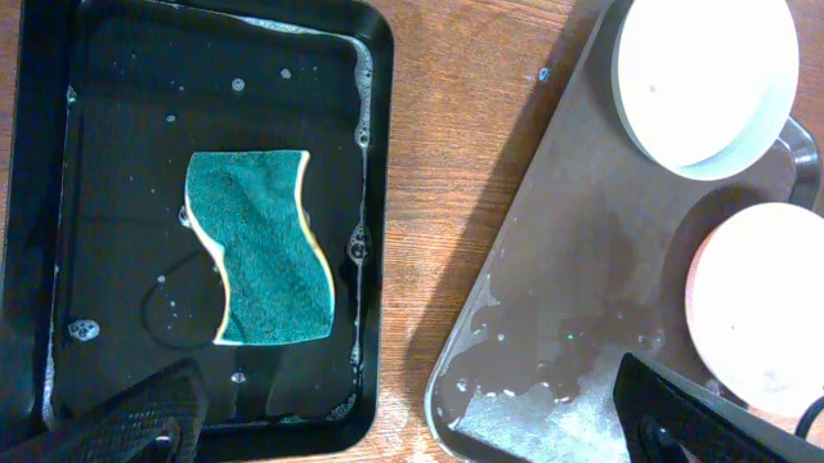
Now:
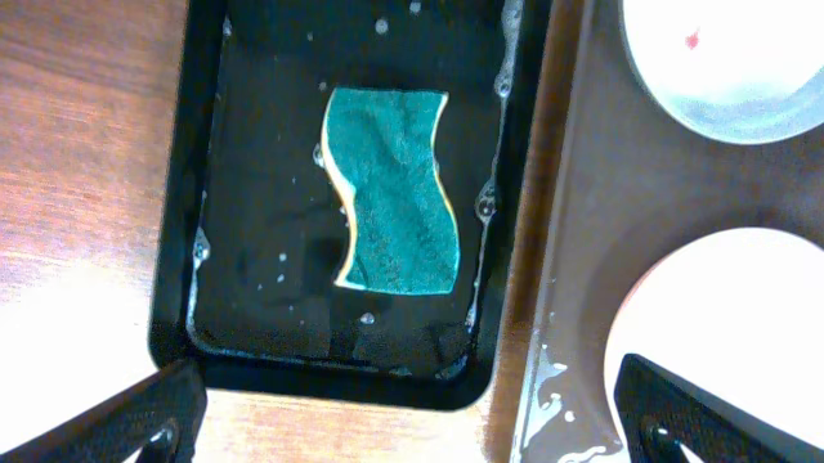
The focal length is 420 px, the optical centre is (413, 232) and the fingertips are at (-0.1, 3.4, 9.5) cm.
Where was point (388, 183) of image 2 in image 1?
[255, 239]
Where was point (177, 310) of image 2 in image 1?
[28, 399]
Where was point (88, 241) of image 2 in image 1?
out of view
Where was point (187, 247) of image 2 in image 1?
[38, 331]
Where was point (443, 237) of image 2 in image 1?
[316, 284]
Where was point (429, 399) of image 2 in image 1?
[320, 443]
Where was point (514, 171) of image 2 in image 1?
[378, 215]
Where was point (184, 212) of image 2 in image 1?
[31, 294]
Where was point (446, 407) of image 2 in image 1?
[337, 448]
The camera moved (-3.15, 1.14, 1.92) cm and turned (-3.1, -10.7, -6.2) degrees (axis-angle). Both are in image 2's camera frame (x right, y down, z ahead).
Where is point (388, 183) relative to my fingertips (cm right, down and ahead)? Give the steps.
Same point in image 1: (255, 239)
Lens distortion: small
Corrected for the turn = (255, 239) rotated by (3.1, 10.7, 6.2) degrees = (341, 204)
Disparity in x = 341 - 388 = -47 px
Pixels from centre = 341 - 413 = -72 px
Depth = (focal length × move right - pixels from centre × move ahead) / disparity = (420 × (-3.15) - (-72) × 1.92) / (-47) = (-1323 - (-138.24)) / (-47) = -1184.76 / (-47) = 25.2 cm
Right of the camera = (x - centre x) × depth / focal length = (388 - 413) × 25.2 / 420 = -1.5 cm
Down from the camera = (y - centre y) × depth / focal length = (183 - 232) × 25.2 / 420 = -2.9 cm
Offset = (right, down, depth) - fingertips = (-1.5, -2.9, 25.2) - (-0.1, 3.4, 9.5) = (-1.4, -6.3, 15.7) cm
Between the fingers? no
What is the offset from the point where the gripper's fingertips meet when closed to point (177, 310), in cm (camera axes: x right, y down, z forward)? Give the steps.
Same point in image 1: (28, 399)
Lens distortion: small
Corrected for the turn = (28, 399) rotated by (3.1, 10.7, 6.2) degrees = (145, 321)
Disparity in x = 145 - 177 = -32 px
Pixels from centre = 145 - 413 = -268 px
Depth = (focal length × move right - pixels from centre × move ahead) / disparity = (420 × (-3.15) - (-268) × 1.92) / (-32) = (-1323 - (-514.56)) / (-32) = -808.44 / (-32) = 25.3 cm
Right of the camera ≈ -14.5 cm
Down from the camera ≈ 4.7 cm
Offset = (right, down, depth) - fingertips = (-14.5, 4.7, 25.3) - (-0.1, 3.4, 9.5) = (-14.4, 1.3, 15.8) cm
Between the fingers? no
